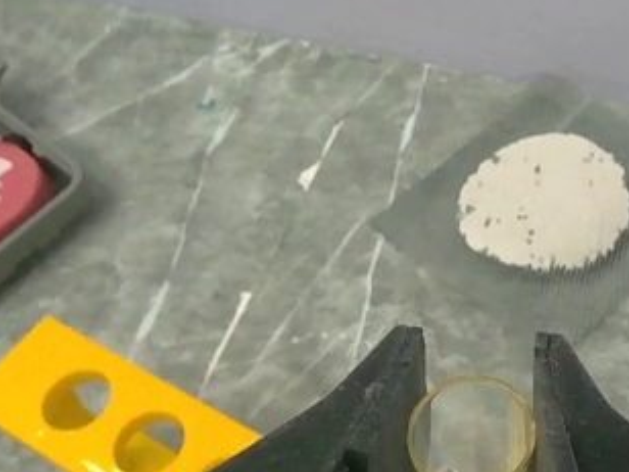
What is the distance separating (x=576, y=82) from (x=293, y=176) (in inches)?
6.20

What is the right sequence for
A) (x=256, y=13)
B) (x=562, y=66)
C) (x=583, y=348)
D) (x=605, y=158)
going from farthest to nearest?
1. (x=256, y=13)
2. (x=562, y=66)
3. (x=605, y=158)
4. (x=583, y=348)

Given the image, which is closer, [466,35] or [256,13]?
[466,35]

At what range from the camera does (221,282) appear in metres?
0.438

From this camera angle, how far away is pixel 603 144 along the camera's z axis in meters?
0.437

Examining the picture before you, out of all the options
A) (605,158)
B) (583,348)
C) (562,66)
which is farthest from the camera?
(562,66)

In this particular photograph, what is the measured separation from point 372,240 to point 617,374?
0.135 metres

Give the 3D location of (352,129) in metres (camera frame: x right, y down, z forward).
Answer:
(0.022, -0.056, 0.476)

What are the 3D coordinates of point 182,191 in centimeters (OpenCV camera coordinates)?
(-6.4, -2.3, 47.5)

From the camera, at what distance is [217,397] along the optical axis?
404 mm

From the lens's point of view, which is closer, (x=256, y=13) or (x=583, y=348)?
(x=583, y=348)

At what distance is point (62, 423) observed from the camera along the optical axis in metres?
0.311

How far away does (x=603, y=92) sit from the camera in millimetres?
454

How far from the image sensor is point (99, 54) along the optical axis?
0.548m

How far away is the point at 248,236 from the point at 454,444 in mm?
320

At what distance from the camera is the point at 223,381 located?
1.338ft

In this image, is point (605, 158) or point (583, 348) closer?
point (583, 348)

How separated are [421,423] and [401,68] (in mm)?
386

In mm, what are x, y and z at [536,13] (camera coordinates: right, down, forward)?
(111, -112, 435)

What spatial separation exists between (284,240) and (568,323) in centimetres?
14.4

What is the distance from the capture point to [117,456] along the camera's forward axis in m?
0.295

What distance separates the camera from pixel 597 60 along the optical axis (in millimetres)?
440

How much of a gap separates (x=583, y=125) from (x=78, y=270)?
0.260m
